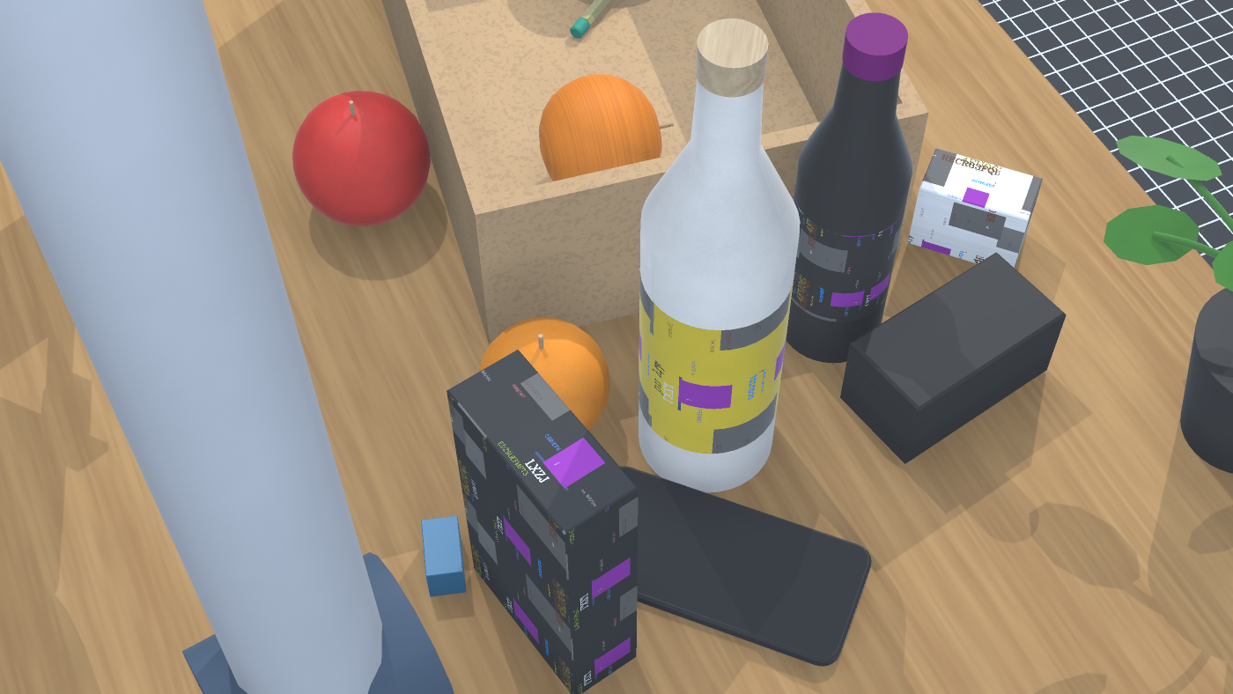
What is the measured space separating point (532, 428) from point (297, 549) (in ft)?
0.518

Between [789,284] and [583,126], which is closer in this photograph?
[789,284]

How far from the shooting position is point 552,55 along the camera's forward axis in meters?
1.115

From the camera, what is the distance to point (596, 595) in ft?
2.532

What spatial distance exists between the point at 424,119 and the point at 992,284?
14.41 inches

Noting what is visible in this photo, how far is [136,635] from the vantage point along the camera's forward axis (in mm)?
865

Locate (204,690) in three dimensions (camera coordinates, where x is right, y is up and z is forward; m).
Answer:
(-0.175, -0.146, 0.701)

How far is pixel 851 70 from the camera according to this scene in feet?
2.641

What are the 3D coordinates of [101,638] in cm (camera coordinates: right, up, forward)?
(-27.0, -15.2, 86.5)

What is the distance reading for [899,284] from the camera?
39.41 inches

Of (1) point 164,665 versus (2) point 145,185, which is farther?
(1) point 164,665

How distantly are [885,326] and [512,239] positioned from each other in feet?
0.694

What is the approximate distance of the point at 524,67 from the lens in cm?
110.9

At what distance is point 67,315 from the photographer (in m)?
0.991

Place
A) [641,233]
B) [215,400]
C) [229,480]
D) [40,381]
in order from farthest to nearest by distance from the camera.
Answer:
[40,381] > [641,233] > [229,480] > [215,400]

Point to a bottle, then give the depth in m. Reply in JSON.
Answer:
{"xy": [851, 196], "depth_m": 0.852}

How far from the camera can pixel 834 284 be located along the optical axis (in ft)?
2.979

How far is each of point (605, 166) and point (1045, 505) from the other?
319mm
